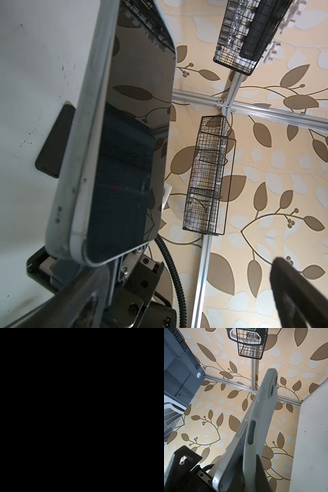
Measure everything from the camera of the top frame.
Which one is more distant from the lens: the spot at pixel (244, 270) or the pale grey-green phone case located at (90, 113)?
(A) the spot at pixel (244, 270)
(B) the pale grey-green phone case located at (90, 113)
(A) the spot at pixel (244, 270)
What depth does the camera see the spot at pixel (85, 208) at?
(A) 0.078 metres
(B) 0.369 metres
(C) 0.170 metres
(A) 0.078 metres
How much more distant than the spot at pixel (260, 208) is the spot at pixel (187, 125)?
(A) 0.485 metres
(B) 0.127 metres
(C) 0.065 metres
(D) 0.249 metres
(B) 0.127 metres
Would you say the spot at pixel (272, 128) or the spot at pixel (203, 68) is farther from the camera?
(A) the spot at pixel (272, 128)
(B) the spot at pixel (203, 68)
(A) the spot at pixel (272, 128)
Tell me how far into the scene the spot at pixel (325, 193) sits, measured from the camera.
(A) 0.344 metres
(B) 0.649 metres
(B) 0.649 metres
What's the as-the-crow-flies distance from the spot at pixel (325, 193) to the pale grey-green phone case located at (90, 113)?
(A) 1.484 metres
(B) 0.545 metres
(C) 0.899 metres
(C) 0.899 metres
